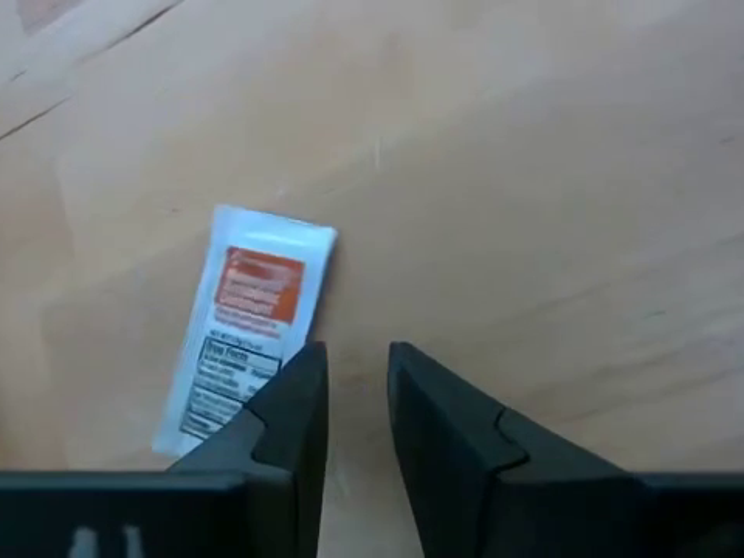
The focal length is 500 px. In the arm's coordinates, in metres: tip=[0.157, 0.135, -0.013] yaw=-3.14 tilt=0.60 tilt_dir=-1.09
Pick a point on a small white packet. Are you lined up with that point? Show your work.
Small white packet: pixel (270, 250)
Spot straight below the gripper: (362, 371)
Offset right in the image ≈ -0.017 m
Offset up in the image ≈ 0.025 m
Image right, in the arm's axes = (cos(yaw), sin(yaw)) = (cos(-3.14), sin(-3.14)) = (-1.000, -0.002)
Image up, in the arm's axes = (-sin(yaw), cos(yaw)) = (0.002, -1.000)
Move = offset right · image right + offset up · image up = -0.017 · (-1.000, -0.002) + 0.025 · (0.002, -1.000) = (0.017, -0.025) m
Goal = tip + move = (0.157, 0.135) + (0.017, -0.025) = (0.174, 0.110) m
Distance to move = √(0.017² + (-0.025)²) = 0.030 m
Lined up (within 0.02 m)? 0.030 ≥ 0.02, so no
